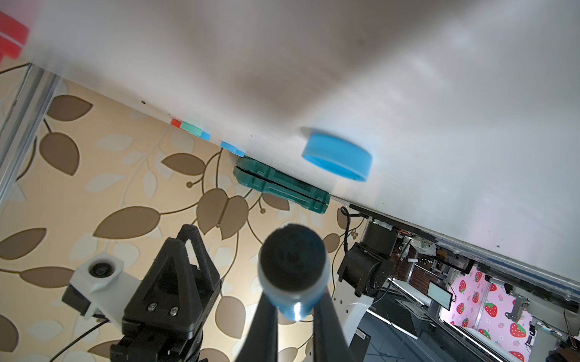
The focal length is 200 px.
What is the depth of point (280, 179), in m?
0.455
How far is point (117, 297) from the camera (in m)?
0.227
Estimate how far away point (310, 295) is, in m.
0.087
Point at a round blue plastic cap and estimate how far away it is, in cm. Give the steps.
Position in the image: (331, 152)
Edges: (307, 143), (369, 170)
Apparent span = √((369 − 307)² + (170 − 143)²) = 68 px
Actual span ≈ 2.4 cm
Distance from the camera = focal length × actual span ÷ apparent span = 200 × 2.4 ÷ 68 = 7.1 cm
